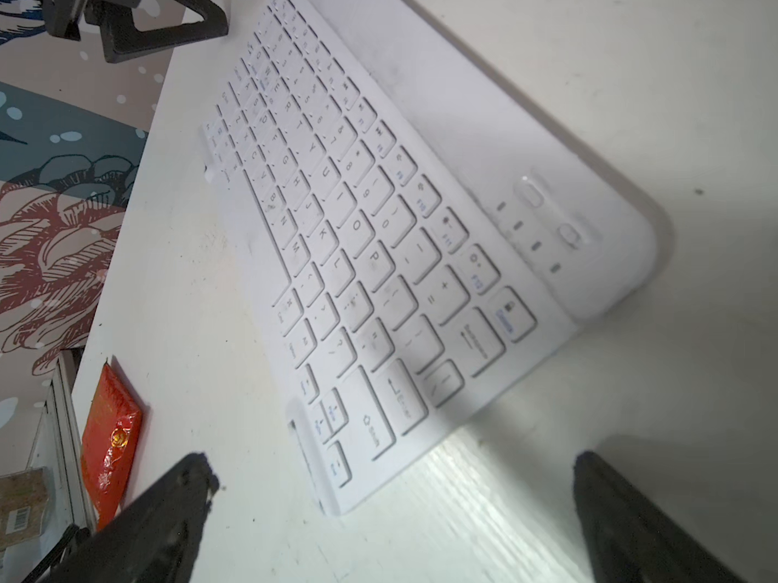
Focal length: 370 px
(1) Can you tell me the distance from the gripper's fingers to the red packet @ (113,422)? A rough figure will do.
Solution: About 285 mm from the red packet @ (113,422).
